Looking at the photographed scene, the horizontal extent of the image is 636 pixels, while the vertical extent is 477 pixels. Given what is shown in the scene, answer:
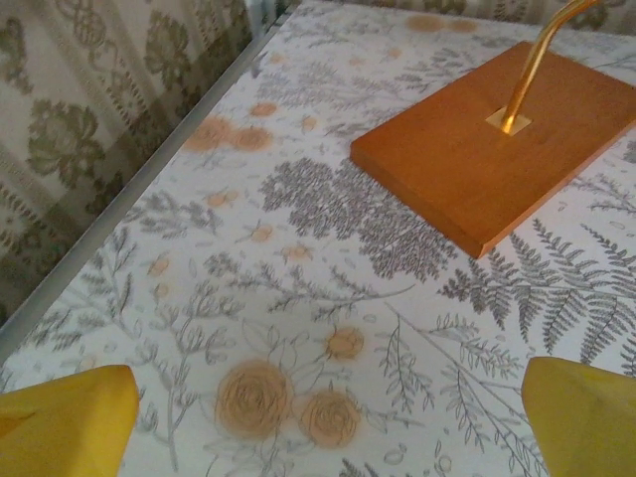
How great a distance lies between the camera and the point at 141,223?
0.28m

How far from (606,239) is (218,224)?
25.6 cm

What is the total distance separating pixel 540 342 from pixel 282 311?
14.4cm

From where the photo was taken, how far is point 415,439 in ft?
0.61

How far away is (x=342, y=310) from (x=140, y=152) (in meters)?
0.27

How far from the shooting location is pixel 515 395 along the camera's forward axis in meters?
0.19

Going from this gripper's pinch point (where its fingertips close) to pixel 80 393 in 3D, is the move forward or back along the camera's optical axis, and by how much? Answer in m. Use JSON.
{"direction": "back", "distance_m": 0.018}

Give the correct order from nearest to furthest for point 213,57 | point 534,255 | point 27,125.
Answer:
point 534,255 → point 27,125 → point 213,57

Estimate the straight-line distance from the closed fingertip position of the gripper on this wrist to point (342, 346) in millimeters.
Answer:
124

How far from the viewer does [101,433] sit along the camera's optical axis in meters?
0.08

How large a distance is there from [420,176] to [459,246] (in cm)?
5.4

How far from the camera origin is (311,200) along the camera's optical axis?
10.95 inches

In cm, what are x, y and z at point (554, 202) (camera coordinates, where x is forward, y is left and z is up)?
(26.4, -16.0, 2.5)

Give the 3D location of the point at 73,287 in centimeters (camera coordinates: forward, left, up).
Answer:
(24.7, 16.0, -3.1)

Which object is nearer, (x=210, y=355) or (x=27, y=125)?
(x=210, y=355)

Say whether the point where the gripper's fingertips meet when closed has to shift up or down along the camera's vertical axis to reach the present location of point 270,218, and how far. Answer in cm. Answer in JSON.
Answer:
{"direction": "up", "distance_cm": 4.9}

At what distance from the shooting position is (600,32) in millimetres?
406

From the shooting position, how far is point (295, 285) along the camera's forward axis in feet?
0.78

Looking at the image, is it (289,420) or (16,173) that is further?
(16,173)

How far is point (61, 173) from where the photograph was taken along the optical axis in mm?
302

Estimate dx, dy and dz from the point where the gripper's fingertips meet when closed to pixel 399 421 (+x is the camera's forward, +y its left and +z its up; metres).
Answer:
(0.097, -0.037, -0.056)

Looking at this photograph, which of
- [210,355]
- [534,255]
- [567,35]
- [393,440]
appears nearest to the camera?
[393,440]

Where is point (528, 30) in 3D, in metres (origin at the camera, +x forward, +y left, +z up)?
(0.396, -0.214, 0.216)

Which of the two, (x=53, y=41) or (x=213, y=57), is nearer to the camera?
(x=53, y=41)

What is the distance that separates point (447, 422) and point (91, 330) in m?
0.21

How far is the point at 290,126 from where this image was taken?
328 mm

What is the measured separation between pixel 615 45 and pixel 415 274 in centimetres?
33.4
